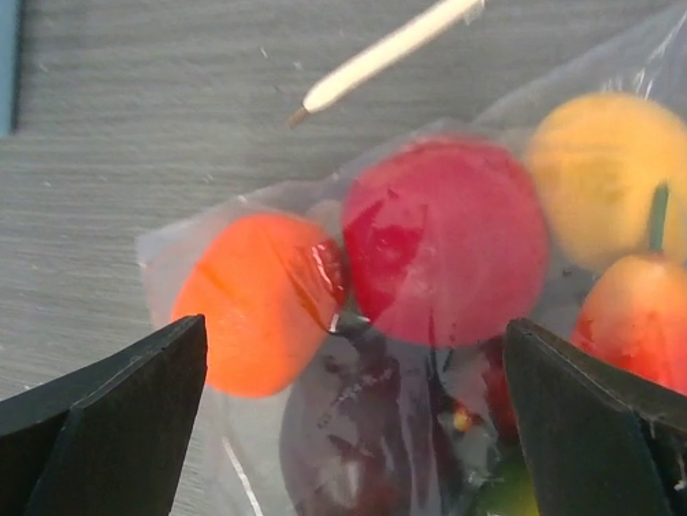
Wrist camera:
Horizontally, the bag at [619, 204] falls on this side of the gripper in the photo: right
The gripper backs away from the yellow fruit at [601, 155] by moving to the left.
